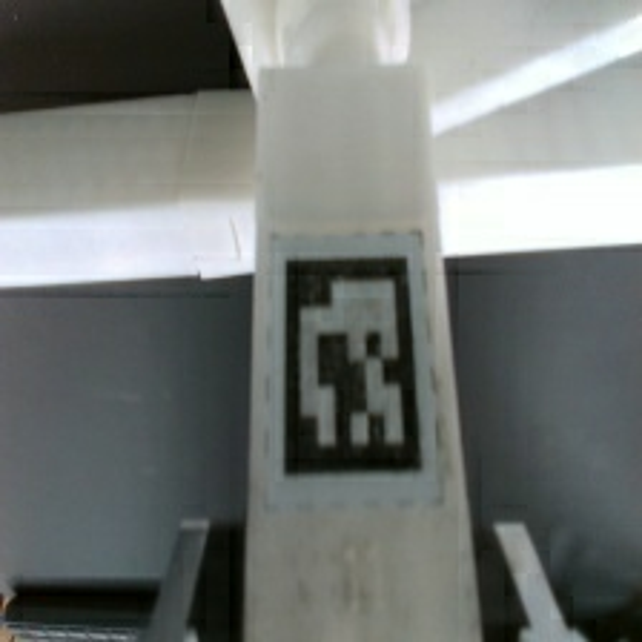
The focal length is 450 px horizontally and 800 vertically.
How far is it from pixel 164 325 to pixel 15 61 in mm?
91

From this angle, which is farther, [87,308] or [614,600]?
[614,600]

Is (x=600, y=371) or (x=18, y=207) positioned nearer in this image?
(x=18, y=207)

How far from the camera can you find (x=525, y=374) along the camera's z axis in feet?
0.780

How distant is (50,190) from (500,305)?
0.598 ft

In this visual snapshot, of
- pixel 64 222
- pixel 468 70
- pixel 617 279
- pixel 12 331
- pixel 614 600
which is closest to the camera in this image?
pixel 468 70

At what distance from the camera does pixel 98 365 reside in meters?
0.243

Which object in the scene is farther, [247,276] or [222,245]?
[247,276]

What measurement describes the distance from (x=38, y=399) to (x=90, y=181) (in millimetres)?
155

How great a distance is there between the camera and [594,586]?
391mm

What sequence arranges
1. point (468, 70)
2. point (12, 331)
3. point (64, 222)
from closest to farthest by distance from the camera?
point (468, 70) → point (64, 222) → point (12, 331)

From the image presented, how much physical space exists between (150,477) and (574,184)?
0.272m

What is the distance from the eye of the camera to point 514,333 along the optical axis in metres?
0.221

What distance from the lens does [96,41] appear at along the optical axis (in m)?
0.151

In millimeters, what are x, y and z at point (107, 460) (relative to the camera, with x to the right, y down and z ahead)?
(-142, 53, 296)

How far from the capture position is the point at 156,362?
241 mm

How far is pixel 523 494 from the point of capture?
1.006 ft

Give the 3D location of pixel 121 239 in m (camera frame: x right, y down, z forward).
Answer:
(-0.066, -0.014, 0.147)

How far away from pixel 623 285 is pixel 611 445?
0.094m

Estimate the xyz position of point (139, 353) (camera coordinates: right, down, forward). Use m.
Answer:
(-0.098, 0.011, 0.238)

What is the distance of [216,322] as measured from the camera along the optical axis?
22.3 cm

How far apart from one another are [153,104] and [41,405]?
0.168 meters

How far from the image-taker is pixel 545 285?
203 millimetres
